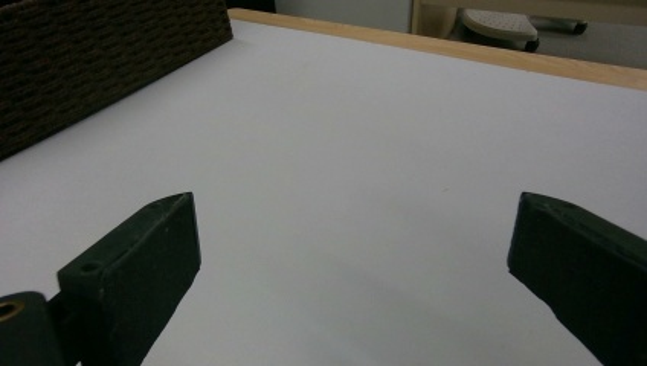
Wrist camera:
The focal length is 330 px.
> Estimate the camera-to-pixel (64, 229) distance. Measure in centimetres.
27 centimetres
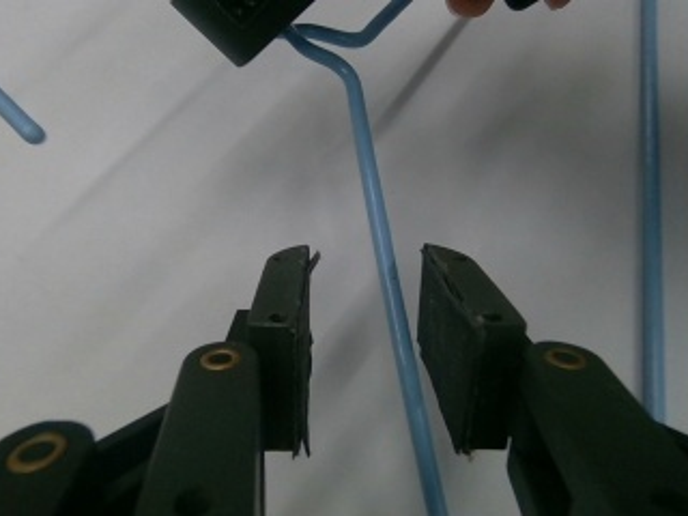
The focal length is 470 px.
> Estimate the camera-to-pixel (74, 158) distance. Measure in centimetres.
17 centimetres
